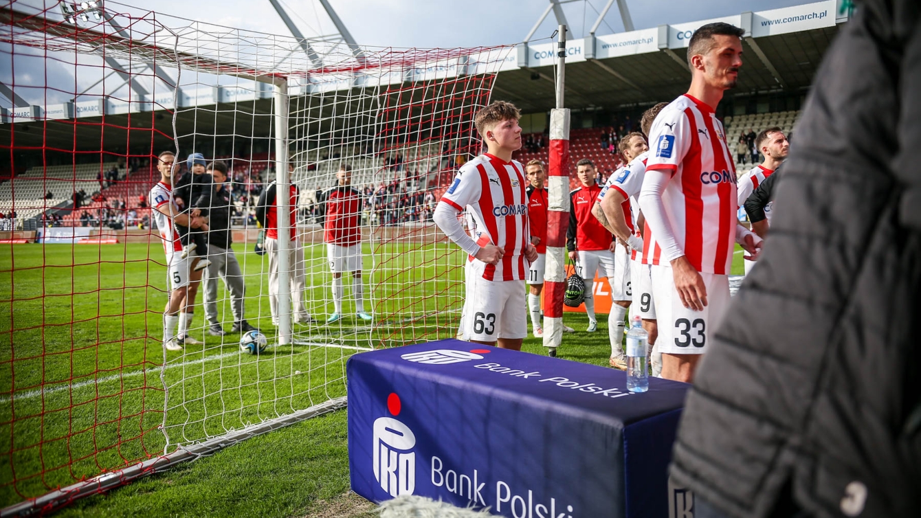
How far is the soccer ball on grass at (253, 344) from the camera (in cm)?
560.5
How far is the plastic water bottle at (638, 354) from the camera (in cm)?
212.5
